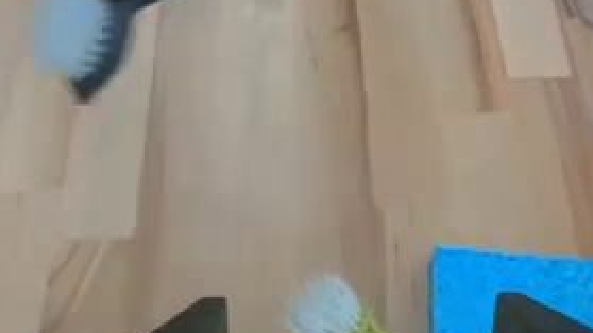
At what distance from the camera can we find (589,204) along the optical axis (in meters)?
0.395

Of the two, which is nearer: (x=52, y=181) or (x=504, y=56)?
(x=52, y=181)

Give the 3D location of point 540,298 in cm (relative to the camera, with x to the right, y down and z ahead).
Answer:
(12.6, 6.8, 35.0)

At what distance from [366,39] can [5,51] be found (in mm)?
246

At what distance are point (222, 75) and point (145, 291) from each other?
0.156 metres

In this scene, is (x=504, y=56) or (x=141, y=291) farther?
(x=504, y=56)

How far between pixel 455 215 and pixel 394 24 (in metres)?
0.152

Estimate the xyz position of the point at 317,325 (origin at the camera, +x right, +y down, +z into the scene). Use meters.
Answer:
(0.010, 0.077, 0.327)

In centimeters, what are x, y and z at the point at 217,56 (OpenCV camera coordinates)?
(-5.2, -7.3, 46.7)

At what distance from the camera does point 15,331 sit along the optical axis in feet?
1.201

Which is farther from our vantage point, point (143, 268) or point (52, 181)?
point (52, 181)

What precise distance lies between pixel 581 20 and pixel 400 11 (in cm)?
12.2

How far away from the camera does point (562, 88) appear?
1.450 feet

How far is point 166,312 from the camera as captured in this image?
14.52 inches

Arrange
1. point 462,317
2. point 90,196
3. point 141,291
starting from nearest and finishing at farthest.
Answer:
point 462,317, point 141,291, point 90,196

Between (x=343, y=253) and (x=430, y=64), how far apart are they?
0.489ft

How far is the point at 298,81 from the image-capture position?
1.484ft

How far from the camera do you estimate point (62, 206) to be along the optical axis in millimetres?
407

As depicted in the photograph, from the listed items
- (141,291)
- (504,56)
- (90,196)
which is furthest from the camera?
(504,56)

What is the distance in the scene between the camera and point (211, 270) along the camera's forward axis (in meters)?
0.382

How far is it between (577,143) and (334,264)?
16.8 centimetres

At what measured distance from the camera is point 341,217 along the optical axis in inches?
15.62

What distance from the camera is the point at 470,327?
1.124ft
